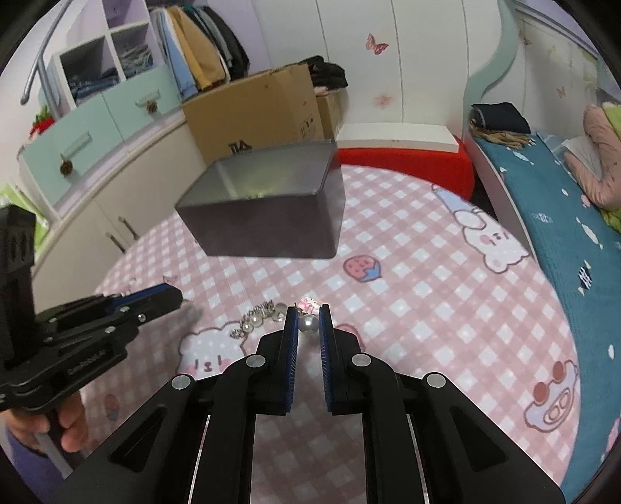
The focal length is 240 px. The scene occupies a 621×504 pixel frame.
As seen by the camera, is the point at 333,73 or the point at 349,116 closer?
the point at 333,73

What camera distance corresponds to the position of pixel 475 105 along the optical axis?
834 mm

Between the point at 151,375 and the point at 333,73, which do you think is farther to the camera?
the point at 333,73

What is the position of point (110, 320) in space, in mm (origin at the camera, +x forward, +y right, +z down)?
(100, -111, 36)

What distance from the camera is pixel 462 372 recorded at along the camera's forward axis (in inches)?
4.67

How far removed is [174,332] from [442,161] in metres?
1.236

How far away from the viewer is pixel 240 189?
18.4cm

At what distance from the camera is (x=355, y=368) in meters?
0.073

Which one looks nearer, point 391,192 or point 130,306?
point 130,306

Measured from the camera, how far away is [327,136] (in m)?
1.119

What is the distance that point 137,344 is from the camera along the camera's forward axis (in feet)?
0.616

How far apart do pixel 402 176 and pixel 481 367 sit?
0.749ft

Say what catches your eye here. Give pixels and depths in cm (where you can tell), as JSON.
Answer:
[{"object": "pink charm", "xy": [308, 304]}, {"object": "white pearl earring", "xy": [308, 323], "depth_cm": 12.7}, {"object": "red stool", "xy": [408, 163], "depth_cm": 105.0}]

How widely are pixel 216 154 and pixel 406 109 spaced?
109.2 centimetres

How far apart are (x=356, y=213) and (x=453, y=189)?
3.779ft

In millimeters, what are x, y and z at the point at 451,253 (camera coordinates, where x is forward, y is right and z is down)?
(180, 126, -4)

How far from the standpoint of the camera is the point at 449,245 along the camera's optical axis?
18.6 cm

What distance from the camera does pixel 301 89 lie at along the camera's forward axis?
75.2 cm
